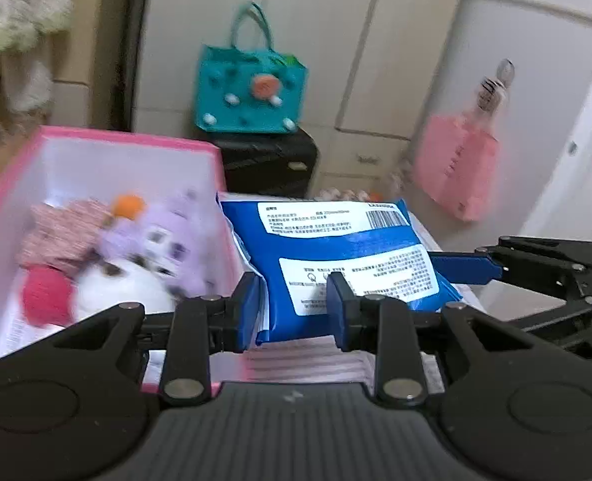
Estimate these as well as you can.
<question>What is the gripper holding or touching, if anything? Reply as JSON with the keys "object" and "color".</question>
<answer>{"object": "packet with a white printed label", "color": "blue"}</answer>
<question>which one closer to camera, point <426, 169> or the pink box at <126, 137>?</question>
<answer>The pink box at <126, 137>.</answer>
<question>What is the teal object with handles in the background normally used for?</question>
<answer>Carrying things</answer>
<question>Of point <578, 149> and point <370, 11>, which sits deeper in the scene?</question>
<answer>Point <370, 11>.</answer>
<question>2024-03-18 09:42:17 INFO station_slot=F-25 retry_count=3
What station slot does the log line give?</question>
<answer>The station slot is F-25.</answer>
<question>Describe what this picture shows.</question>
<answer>A black robotic gripper is at a blue packet with white printed labels, beside a pink-edged bin of soft toys, with a teal bag and a pink bag in the background.</answer>
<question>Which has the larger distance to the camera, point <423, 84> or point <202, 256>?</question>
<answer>Point <423, 84>.</answer>
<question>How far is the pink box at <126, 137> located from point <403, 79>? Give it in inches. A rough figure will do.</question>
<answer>45 inches.</answer>
